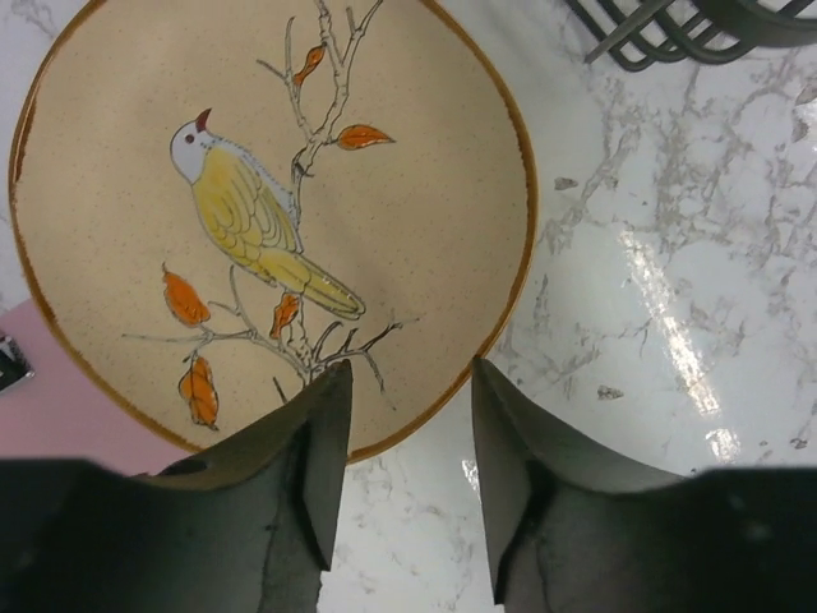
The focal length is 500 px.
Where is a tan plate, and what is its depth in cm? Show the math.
Pixel: (341, 213)
Endpoints: (15, 229), (534, 229)
Size in pixels = 534 − 15 = 519 px
Actual size ≈ 20.1 cm
Depth = focal length × actual size / size in pixels = 500 × 20.1 / 519 = 19.4 cm
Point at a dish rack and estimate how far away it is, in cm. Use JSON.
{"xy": [721, 31], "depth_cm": 19.1}
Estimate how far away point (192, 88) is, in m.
0.20
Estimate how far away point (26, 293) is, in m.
0.23
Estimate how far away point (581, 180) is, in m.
0.20
